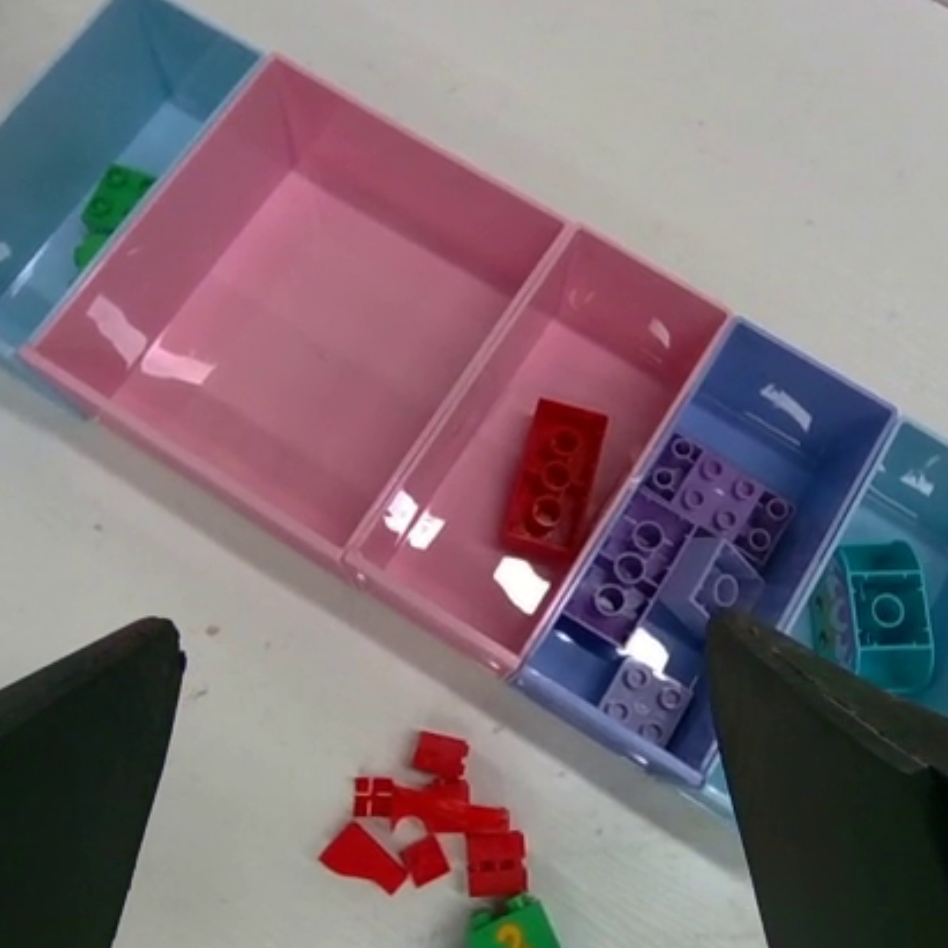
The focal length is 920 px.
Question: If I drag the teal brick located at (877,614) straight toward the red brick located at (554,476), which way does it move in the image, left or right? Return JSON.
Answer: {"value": "left"}

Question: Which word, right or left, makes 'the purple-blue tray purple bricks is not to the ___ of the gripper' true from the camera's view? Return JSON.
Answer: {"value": "left"}

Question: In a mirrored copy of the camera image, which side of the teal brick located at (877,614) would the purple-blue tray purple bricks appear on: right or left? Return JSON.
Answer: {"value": "right"}

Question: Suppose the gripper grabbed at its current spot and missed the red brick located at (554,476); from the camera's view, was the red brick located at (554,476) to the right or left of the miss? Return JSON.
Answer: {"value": "right"}

